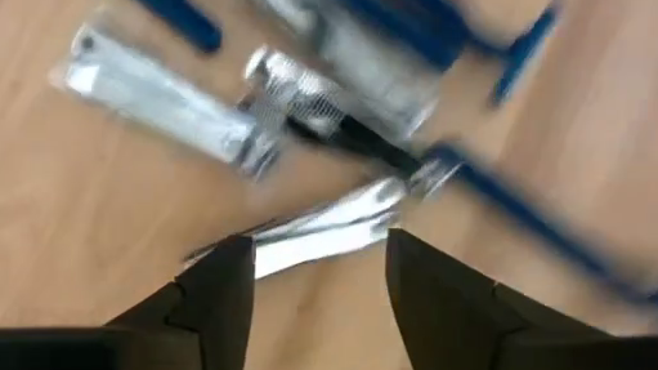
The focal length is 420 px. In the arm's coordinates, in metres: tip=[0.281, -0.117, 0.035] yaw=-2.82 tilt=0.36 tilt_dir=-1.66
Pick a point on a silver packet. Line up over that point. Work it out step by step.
Silver packet: at (330, 224)
Where the gripper would land: (293, 222)
Gap right in the picture ≈ 0.013 m
Gap up in the picture ≈ -0.001 m
Picture right, in the arm's axes = (cos(yaw), sin(yaw)) = (cos(-2.82), sin(-2.82)) = (-0.949, -0.316)
Picture up, in the arm's axes = (-sin(yaw), cos(yaw)) = (0.316, -0.949)
Move = gap right × picture right + gap up × picture up = 0.013 × (-0.949, -0.316) + (-0.001) × (0.316, -0.949) = (-0.013, -0.003) m
Goal = tip + move = (0.281, -0.117) + (-0.013, -0.003) = (0.268, -0.120) m
Distance to move = √((-0.013)² + (-0.003)²) = 0.013 m
Already lined up (within 0.02 m)? 0.013 < 0.02, so yes
